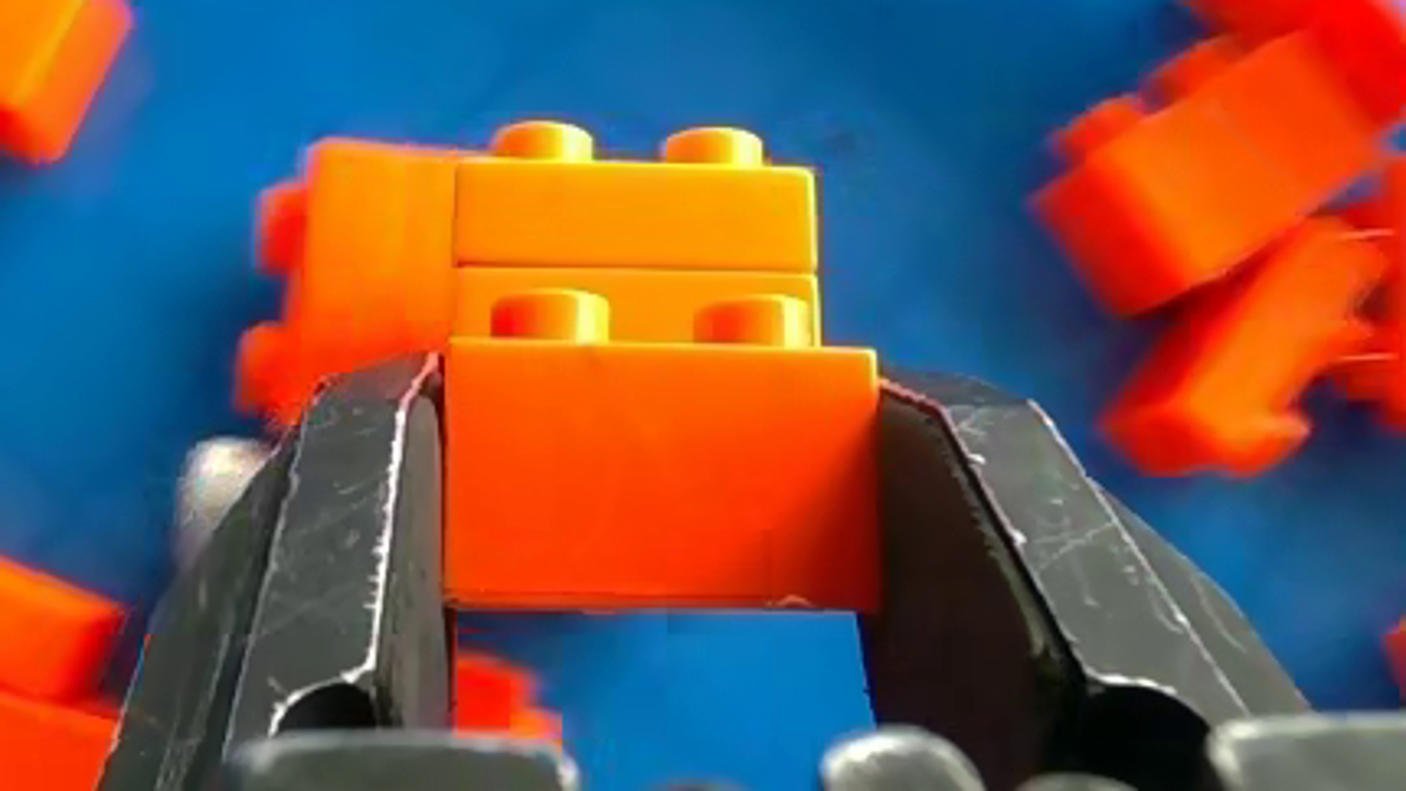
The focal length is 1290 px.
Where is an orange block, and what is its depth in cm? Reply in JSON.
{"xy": [662, 472], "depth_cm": 9.4}
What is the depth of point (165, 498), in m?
0.147
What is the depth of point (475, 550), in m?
0.093
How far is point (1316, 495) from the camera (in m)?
0.165
